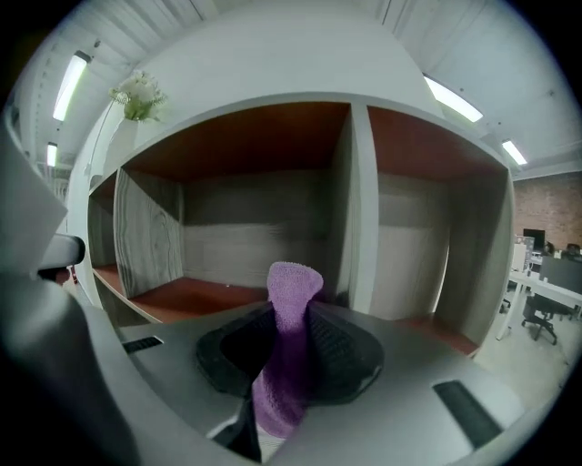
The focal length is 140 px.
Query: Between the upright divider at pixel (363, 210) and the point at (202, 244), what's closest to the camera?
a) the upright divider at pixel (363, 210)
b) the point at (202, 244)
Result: a
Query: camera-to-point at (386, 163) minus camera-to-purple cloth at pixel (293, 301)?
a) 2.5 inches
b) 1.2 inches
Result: a
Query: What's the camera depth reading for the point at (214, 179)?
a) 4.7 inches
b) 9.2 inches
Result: b
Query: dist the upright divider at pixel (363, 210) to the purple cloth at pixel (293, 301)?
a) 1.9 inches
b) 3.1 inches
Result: b
